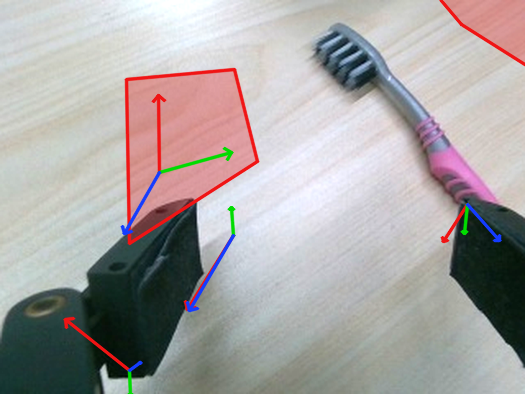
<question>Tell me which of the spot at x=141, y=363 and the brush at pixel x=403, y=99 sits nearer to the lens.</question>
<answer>Going with the spot at x=141, y=363.</answer>
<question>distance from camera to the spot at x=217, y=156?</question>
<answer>Looks like 133 mm.</answer>
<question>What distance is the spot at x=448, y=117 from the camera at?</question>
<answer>The depth is 142 mm.</answer>
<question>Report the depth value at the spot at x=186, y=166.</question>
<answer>Estimated at 131 mm.</answer>
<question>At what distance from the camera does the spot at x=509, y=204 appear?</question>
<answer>It's roughly 128 mm from the lens.</answer>
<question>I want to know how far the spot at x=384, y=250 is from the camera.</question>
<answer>Around 121 mm.</answer>
